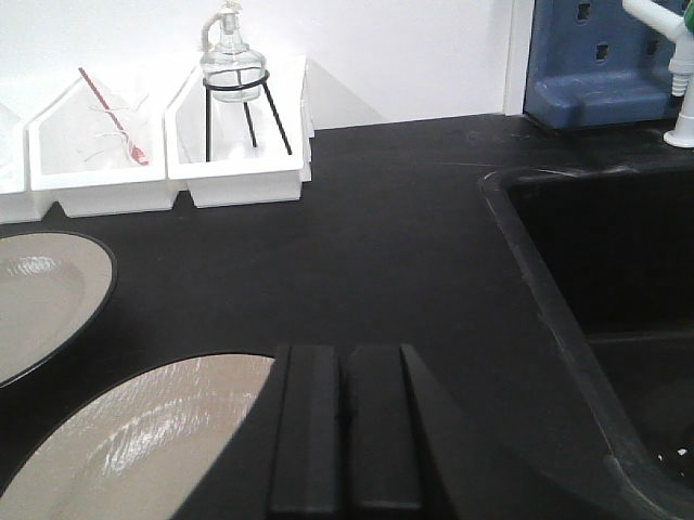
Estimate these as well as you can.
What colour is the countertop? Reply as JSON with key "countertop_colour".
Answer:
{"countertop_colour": "black"}
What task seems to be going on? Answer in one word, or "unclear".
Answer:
Unclear
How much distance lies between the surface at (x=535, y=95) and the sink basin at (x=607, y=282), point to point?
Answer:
around 274mm
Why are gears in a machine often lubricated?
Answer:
Lubrication reduces friction and wear between the gear teeth.
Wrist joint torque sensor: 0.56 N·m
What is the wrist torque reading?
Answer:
0.56 N·m
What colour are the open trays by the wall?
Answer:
The open trays by the wall are white.
